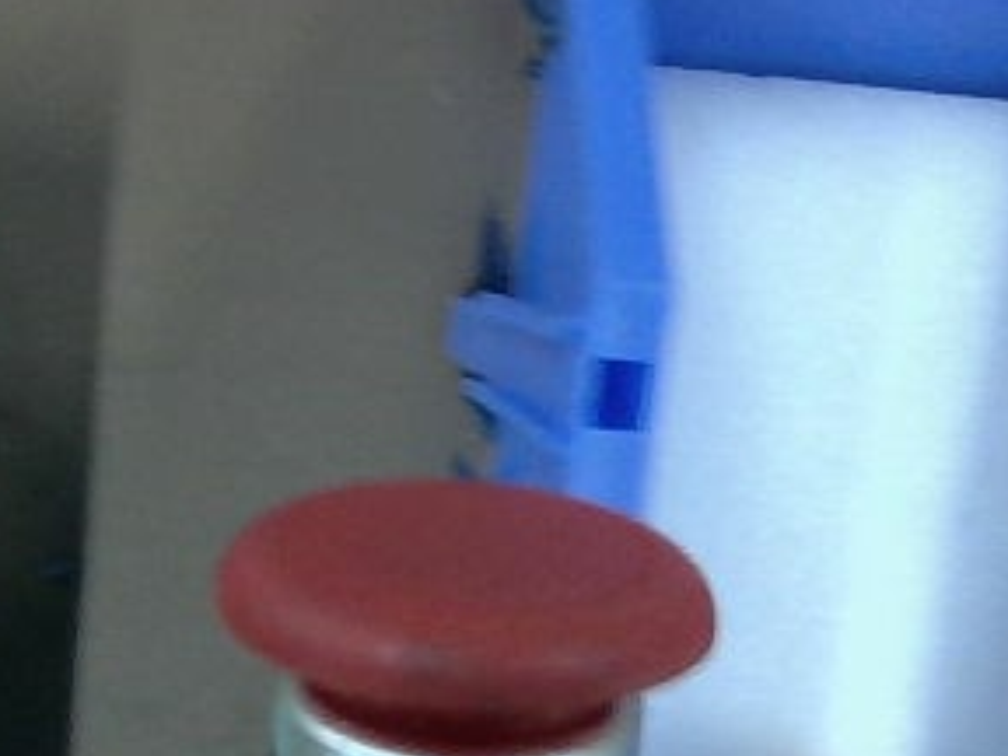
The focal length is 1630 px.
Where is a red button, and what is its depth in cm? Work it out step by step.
Pixel: (456, 617)
Edge pixels: (225, 616), (712, 616)
Size in the image = 712 - 225 = 487 px
True size ≈ 4.0 cm
Depth = focal length * true size / size in the image = 1630 * 4.0 / 487 = 13.4 cm
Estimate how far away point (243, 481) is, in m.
0.376
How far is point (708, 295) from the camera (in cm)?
34.3
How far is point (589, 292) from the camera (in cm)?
23.7
